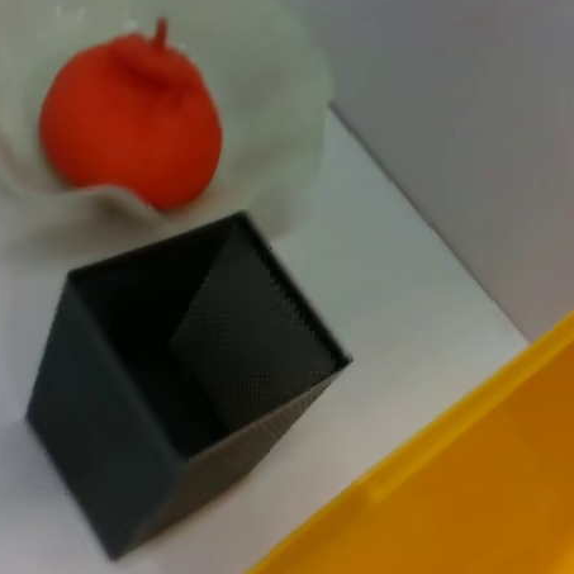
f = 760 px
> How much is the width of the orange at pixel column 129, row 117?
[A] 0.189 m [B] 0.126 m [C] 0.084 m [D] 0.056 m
[C] 0.084 m
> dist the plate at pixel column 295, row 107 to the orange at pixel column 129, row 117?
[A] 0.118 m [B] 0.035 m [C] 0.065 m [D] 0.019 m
[A] 0.118 m
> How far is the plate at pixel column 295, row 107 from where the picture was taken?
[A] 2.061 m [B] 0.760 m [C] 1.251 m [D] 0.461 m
[D] 0.461 m
